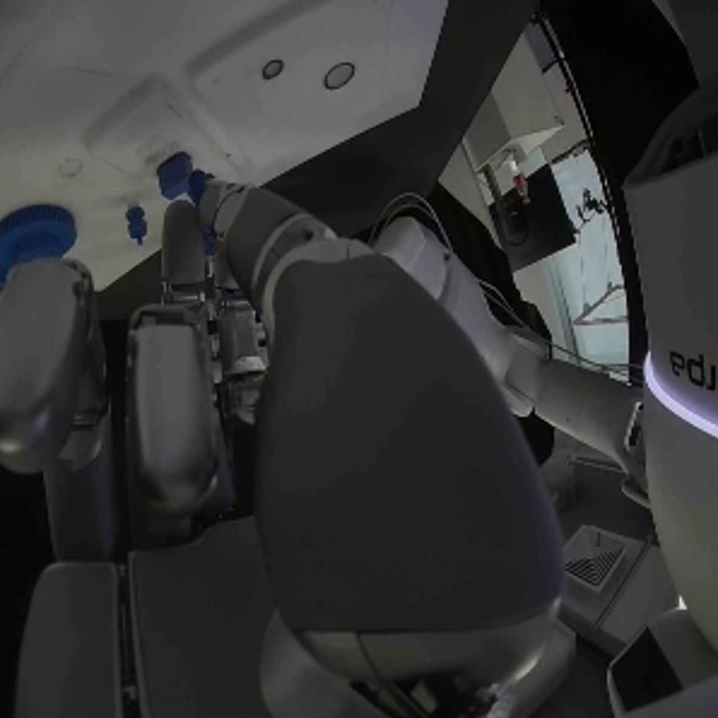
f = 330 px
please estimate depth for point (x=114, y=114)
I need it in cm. 11.0cm
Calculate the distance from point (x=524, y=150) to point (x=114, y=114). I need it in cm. 185.5cm
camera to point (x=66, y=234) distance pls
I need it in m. 0.150m
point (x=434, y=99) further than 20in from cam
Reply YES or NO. NO
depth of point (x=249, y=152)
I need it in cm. 20.9cm
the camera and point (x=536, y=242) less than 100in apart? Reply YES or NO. YES
